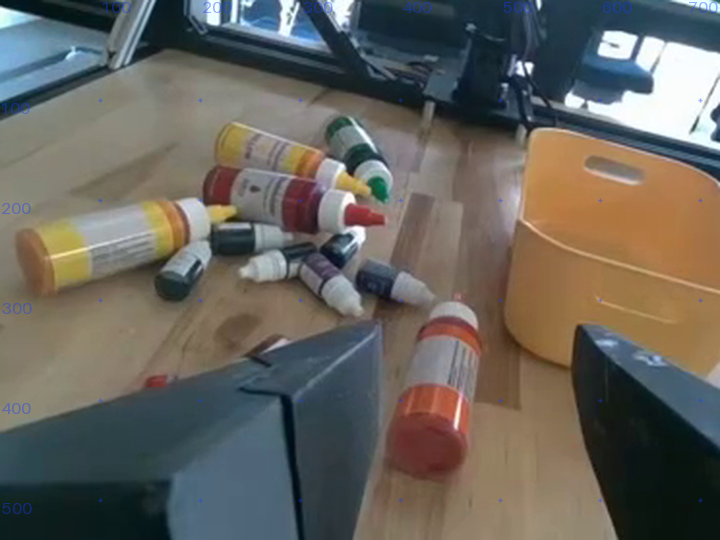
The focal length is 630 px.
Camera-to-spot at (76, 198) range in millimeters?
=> 423 millimeters
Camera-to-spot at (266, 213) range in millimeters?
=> 399 millimeters
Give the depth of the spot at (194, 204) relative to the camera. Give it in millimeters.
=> 382 millimeters
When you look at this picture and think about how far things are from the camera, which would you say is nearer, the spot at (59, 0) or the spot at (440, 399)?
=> The spot at (440, 399)
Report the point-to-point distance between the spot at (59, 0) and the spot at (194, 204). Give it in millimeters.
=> 510 millimeters
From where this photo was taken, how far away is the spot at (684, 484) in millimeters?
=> 68 millimeters
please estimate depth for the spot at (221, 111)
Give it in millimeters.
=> 593 millimeters
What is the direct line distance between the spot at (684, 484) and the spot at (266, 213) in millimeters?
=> 349 millimeters
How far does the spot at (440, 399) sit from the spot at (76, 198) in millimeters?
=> 285 millimeters
